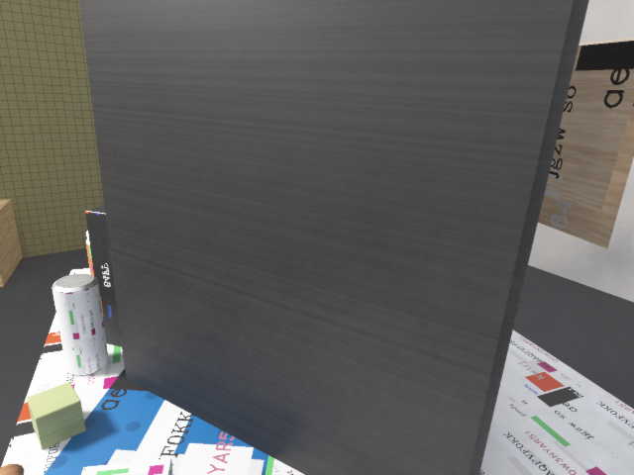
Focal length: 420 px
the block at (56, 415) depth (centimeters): 46
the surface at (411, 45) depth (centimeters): 28
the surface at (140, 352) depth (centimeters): 54
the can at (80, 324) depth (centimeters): 55
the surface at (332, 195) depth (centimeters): 34
